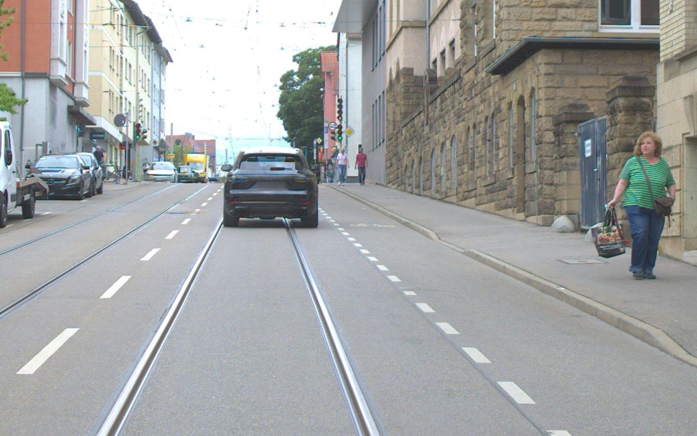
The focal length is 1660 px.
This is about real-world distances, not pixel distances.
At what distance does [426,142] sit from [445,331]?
45.9 metres

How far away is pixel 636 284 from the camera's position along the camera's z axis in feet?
62.5

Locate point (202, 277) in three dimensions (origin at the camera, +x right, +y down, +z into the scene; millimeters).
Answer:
(-1801, 734, 20496)

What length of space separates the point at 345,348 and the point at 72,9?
204ft

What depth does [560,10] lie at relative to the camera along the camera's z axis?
38304 millimetres

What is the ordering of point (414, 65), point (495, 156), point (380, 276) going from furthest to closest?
point (414, 65) > point (495, 156) > point (380, 276)

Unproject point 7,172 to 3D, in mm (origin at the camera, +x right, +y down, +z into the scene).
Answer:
(-6970, -916, 33831)

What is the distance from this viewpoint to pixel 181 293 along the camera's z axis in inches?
715

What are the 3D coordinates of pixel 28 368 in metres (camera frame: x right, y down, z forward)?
(-2.31, 1.08, 11.93)

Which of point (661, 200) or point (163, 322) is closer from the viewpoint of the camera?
point (163, 322)

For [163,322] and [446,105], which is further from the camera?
[446,105]

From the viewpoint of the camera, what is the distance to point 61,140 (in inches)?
2808

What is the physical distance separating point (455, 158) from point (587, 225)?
69.5 feet

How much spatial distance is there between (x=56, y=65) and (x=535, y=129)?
40299mm

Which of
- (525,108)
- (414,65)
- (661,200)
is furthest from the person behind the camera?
(414,65)

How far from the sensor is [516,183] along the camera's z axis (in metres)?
38.3

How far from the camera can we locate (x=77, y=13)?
75.1 metres

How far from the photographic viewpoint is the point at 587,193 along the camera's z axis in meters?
30.6

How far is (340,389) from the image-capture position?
36.2ft

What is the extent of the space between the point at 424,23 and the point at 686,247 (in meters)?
42.7

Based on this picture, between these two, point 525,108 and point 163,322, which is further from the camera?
point 525,108

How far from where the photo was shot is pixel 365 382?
11.7m

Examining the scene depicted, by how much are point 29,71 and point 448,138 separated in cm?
2611
